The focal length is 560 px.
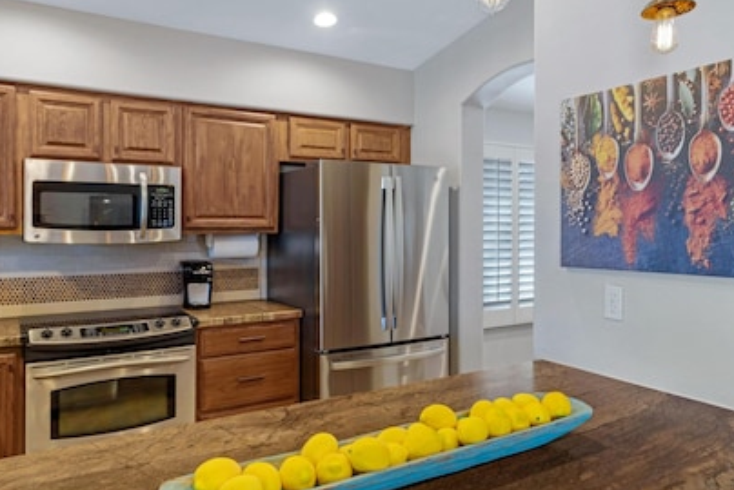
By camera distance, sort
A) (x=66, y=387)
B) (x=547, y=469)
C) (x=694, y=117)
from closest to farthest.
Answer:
(x=547, y=469)
(x=694, y=117)
(x=66, y=387)

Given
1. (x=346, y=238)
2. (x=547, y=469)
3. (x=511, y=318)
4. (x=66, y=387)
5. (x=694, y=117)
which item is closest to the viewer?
(x=547, y=469)

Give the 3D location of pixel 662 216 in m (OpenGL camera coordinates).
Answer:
(0.92, 0.09, -1.70)

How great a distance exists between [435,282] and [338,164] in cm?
99

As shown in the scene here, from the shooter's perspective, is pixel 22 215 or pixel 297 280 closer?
pixel 22 215

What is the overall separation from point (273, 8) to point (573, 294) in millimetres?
2275

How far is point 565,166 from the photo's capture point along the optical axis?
2019 millimetres

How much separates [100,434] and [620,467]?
261 cm

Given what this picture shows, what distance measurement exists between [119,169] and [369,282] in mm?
1519

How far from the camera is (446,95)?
3736 mm

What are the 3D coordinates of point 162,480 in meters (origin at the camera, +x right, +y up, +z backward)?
(-0.37, -0.42, -1.03)

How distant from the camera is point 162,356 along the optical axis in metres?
2.94

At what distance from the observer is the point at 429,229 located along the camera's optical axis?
11.5 feet

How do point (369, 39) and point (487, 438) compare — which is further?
point (369, 39)

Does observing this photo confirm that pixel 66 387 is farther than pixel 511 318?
No

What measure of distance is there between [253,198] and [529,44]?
1.88 m

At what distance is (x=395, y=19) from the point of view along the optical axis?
337 centimetres

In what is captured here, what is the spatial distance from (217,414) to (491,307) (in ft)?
7.99

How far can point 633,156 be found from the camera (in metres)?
1.78

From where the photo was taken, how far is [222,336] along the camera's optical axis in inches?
125

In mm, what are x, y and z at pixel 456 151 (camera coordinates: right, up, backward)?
(601, 625, -3676)

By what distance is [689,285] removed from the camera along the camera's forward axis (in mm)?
1654

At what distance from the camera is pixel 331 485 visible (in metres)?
0.90
